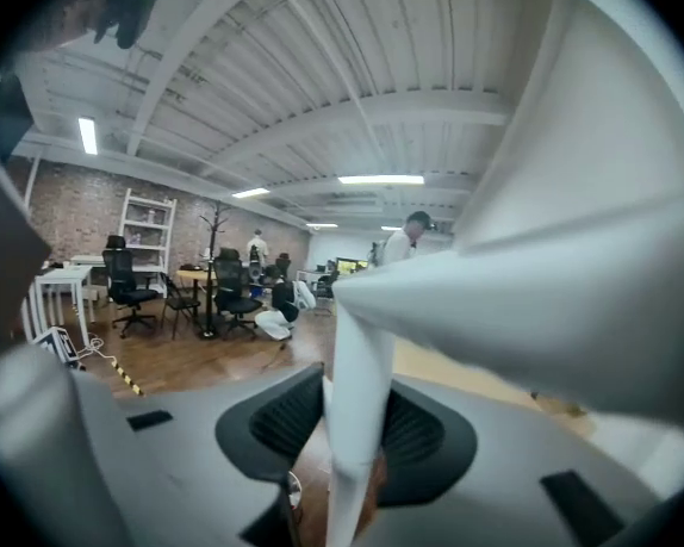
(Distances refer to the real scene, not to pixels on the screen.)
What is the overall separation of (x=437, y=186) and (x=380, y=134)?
56.95 inches

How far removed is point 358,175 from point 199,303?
2.85m

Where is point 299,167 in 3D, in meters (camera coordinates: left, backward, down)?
(0.908, -3.464, -2.250)

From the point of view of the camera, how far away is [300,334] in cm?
270.0

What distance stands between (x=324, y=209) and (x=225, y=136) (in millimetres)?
2976

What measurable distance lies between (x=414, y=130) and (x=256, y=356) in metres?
3.46

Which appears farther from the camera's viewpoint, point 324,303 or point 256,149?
point 324,303

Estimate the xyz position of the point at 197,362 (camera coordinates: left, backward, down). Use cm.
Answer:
(149.2, -145.3, 91.1)

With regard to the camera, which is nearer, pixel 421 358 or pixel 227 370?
pixel 421 358

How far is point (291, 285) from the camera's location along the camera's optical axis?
229.0cm

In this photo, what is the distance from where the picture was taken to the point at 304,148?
2.75m

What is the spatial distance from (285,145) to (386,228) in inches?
128.09

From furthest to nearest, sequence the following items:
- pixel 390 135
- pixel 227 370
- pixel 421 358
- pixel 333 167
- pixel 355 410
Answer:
pixel 333 167, pixel 390 135, pixel 227 370, pixel 421 358, pixel 355 410

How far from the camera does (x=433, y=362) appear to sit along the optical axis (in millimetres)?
782

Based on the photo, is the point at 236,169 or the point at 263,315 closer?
the point at 263,315

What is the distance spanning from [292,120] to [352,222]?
333.6 cm

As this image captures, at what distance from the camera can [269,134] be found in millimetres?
2112

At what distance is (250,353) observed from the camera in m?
1.90

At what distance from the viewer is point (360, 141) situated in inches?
94.62

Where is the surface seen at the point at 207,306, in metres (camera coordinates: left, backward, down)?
(1.851, -2.148, 0.456)

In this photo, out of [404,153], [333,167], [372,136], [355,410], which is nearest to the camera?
[355,410]

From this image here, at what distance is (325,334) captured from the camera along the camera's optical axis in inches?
111.66

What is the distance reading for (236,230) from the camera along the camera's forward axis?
4.60 m
